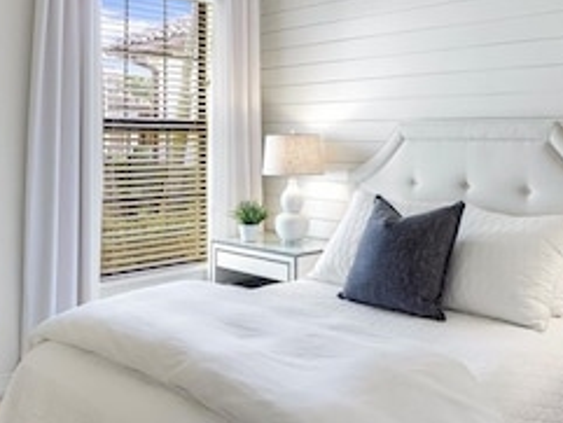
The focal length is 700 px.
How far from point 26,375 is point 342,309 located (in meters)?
1.19

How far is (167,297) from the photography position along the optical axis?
2.66 metres

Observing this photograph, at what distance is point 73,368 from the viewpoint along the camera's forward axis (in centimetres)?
237

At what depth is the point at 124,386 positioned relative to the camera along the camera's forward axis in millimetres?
2170

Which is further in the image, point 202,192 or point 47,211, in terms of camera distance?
point 202,192

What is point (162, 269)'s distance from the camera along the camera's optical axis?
4.35 meters

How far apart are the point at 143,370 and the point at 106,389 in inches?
6.3

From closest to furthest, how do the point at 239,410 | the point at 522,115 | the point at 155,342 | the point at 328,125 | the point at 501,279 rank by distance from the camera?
the point at 239,410 → the point at 155,342 → the point at 501,279 → the point at 522,115 → the point at 328,125

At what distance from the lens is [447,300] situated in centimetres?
290

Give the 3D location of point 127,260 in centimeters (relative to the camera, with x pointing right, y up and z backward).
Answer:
(-90, -27, -419)

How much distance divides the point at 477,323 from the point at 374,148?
1.46 metres

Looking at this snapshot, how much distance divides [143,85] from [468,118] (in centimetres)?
192

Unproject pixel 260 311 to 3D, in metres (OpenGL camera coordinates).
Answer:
(-0.07, -0.35, -2.56)

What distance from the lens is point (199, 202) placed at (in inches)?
178

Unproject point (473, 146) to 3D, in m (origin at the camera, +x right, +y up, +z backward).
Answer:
(0.92, 0.32, -3.35)

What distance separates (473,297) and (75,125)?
7.06ft

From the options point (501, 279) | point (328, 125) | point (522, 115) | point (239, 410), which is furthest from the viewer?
point (328, 125)

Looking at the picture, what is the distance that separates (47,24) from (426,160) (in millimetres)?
2037

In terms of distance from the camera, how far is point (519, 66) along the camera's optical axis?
3263 millimetres

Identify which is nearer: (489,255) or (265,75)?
(489,255)

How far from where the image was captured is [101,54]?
3.84 m

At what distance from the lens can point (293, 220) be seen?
4.01 meters

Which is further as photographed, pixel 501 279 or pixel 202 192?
pixel 202 192
